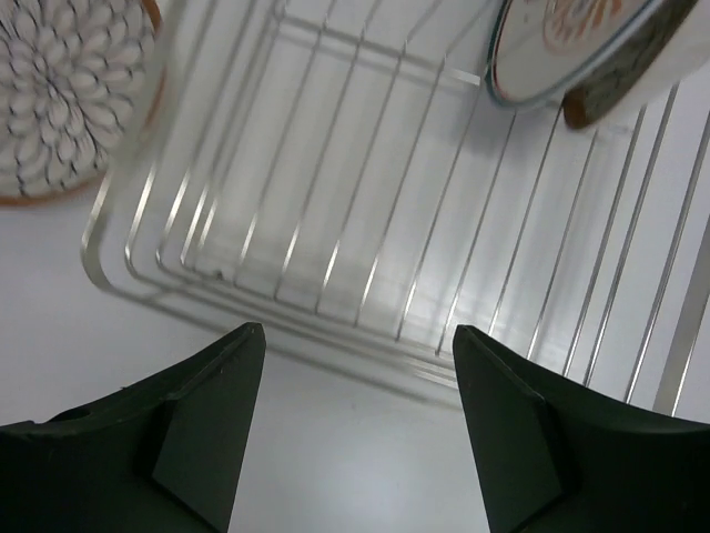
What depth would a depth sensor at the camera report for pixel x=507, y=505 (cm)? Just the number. 9.6
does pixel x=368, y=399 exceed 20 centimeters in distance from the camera Yep
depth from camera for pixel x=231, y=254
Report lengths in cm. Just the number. 32.6
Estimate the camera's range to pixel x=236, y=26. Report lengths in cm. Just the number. 33.8
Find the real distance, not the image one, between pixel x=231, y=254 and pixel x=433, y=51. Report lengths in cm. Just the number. 21.9
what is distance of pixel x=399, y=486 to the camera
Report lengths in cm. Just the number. 31.6
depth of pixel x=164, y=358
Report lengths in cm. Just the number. 32.2
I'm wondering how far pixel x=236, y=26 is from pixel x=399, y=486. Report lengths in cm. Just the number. 37.1
